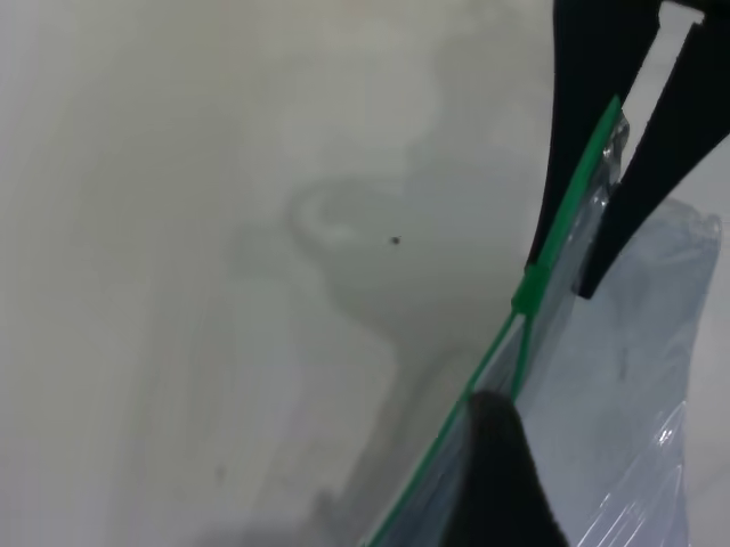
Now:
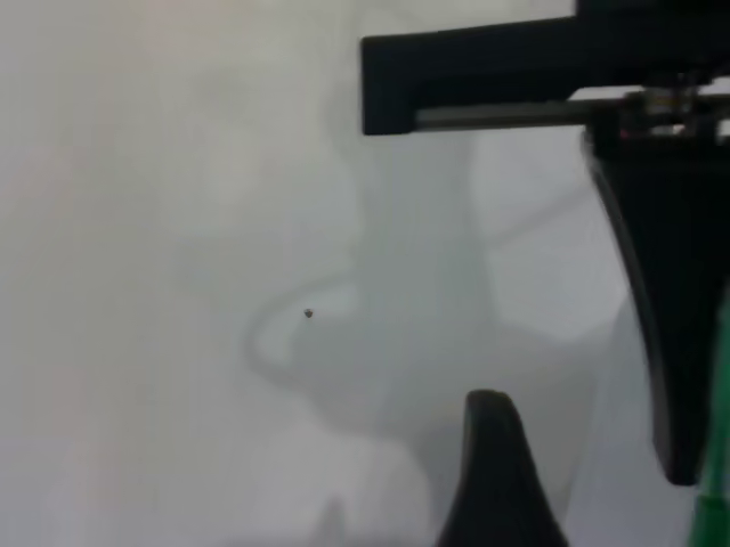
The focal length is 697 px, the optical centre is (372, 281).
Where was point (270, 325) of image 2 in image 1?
[359, 246]
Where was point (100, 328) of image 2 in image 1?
[205, 223]
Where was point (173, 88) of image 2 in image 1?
[297, 17]
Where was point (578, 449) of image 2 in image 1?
[635, 407]
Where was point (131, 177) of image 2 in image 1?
[248, 92]
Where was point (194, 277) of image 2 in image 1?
[294, 191]
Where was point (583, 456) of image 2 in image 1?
[638, 414]
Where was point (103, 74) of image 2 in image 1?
out of view
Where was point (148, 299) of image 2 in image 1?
[251, 204]
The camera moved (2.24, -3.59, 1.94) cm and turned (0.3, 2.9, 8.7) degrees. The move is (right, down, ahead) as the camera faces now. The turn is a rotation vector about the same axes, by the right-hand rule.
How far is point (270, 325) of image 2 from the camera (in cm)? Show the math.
Match in image 1: (359, 246)
Lens distortion: small
Without the rotation = (359, 246) rotated by (-0.3, -2.9, -8.7) degrees = (319, 255)
Disparity in y = 255 - 325 = -70 px
Pixels from centre = 255 - 281 = -26 px
Depth = (focal length * move down - pixels from centre * move ahead) / disparity = (697 * (-3.59) - (-26) * 1.94) / (-70) = (-2502.23 - (-50.44)) / (-70) = -2451.79 / (-70) = 35.0 cm
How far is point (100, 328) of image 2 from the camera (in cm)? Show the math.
Match in image 1: (205, 223)
Lens distortion: small
Without the rotation = (205, 223) rotated by (-0.3, -2.9, -8.7) degrees = (161, 255)
Disparity in y = 255 - 328 = -73 px
Pixels from centre = 255 - 281 = -26 px
Depth = (focal length * move down - pixels from centre * move ahead) / disparity = (697 * (-3.59) - (-26) * 1.94) / (-73) = (-2502.23 - (-50.44)) / (-73) = -2451.79 / (-73) = 33.6 cm
